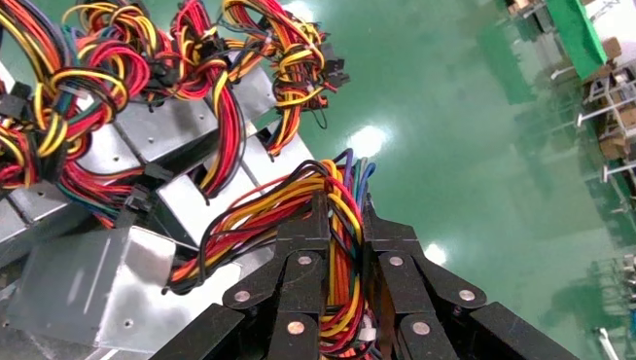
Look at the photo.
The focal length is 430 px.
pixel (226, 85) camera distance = 324 millimetres.
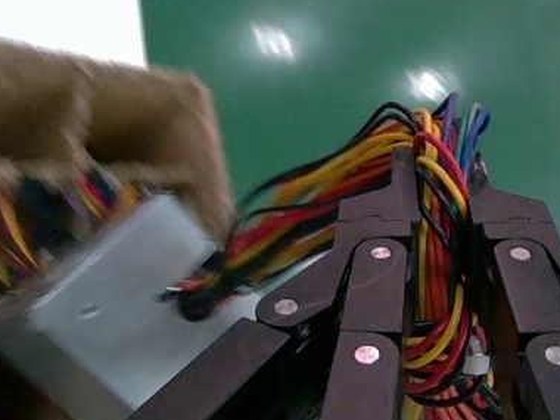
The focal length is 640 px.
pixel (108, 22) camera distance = 754 millimetres.
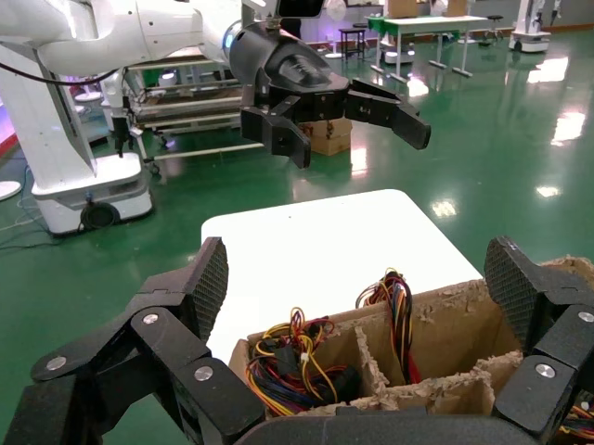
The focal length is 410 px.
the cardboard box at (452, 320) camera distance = 420 millimetres.
